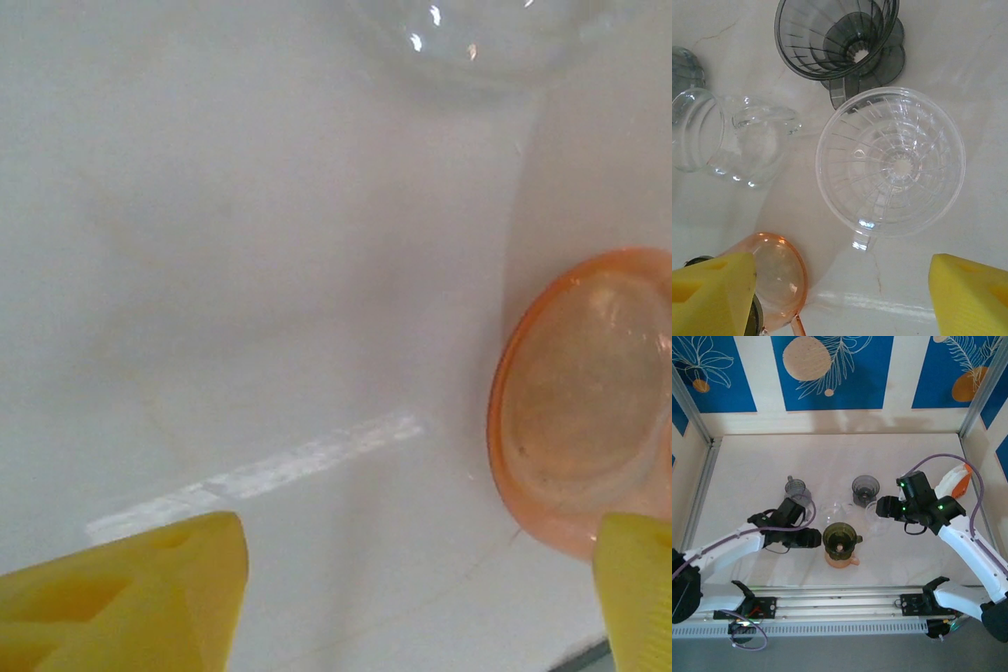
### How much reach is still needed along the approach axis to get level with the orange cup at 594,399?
97 millimetres

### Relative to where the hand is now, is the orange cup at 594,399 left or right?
Right

